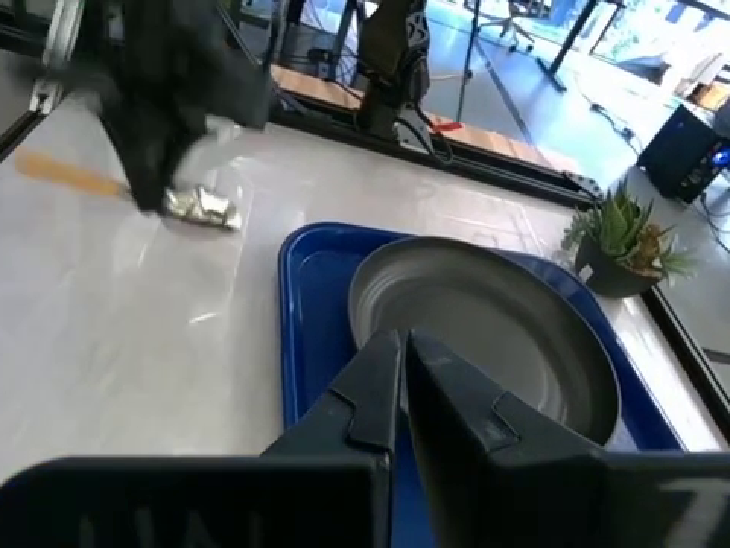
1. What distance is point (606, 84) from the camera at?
4.118 metres
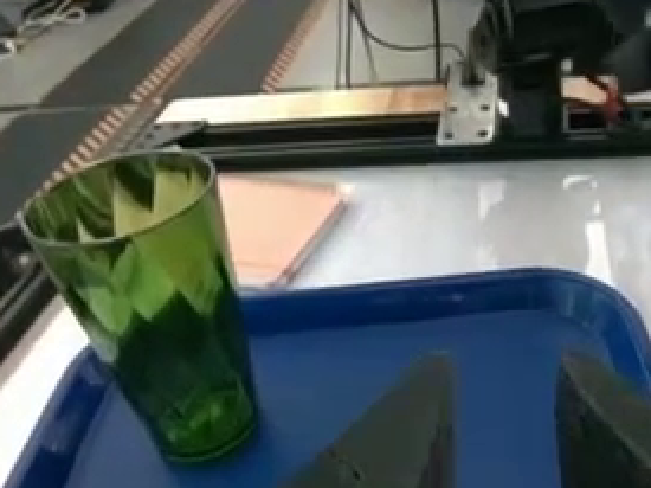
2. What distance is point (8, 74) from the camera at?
3.833 metres
